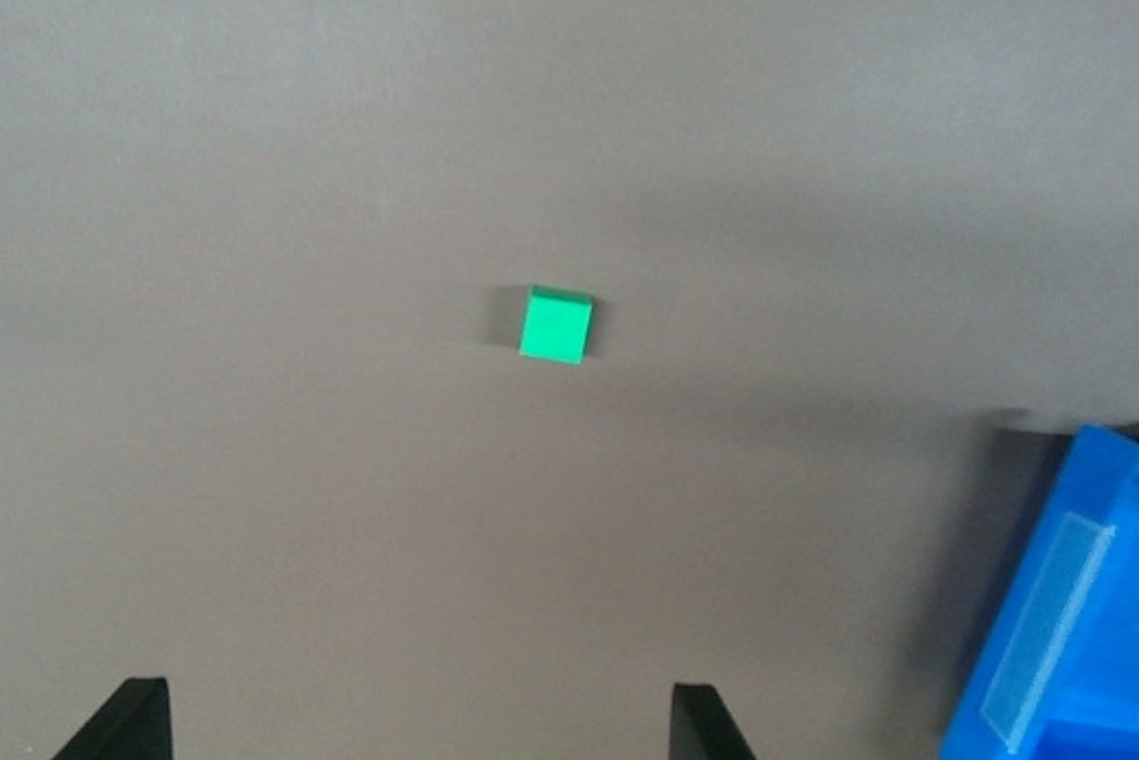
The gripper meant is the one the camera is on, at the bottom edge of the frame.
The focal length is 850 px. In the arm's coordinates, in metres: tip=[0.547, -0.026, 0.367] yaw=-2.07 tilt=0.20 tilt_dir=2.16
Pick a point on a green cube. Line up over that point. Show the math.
Green cube: at (559, 314)
Where the gripper would land: (514, 358)
Error right in the image ≈ 0.027 m
Error up in the image ≈ 0.032 m
Image right, in the arm's axes = (cos(yaw), sin(yaw)) = (cos(-2.07), sin(-2.07)) = (-0.479, -0.878)
Image up, in the arm's axes = (-sin(yaw), cos(yaw)) = (0.878, -0.479)
Move = error right * image right + error up * image up = 0.027 * (-0.479, -0.878) + 0.032 * (0.878, -0.479) = (0.015, -0.039) m
New position = tip + move = (0.547, -0.026) + (0.015, -0.039) = (0.562, -0.065) m
Distance to move = sqrt(0.015^2 + (-0.039)^2) = 0.042 m
Lined up before moving (within 0.02 m)? 0.042 >= 0.02, so no
